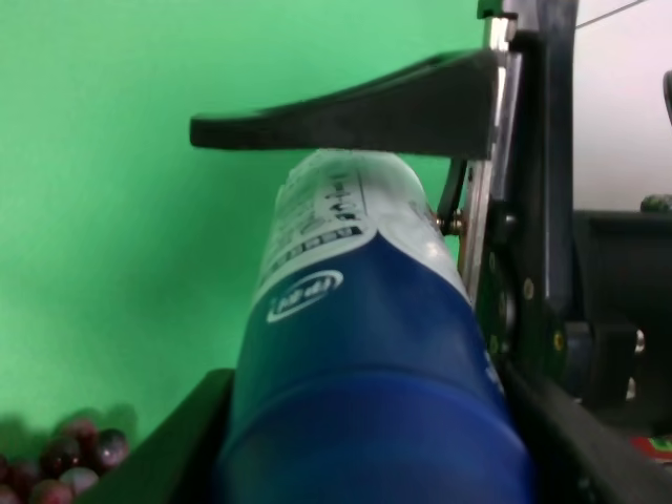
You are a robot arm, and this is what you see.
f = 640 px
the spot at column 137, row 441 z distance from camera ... 35 centimeters
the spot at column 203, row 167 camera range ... 39 centimeters
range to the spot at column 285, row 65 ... 44 centimeters
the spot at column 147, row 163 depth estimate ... 37 centimeters
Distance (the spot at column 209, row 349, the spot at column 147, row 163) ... 11 centimeters
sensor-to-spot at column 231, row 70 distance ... 41 centimeters
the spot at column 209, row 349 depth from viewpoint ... 38 centimeters
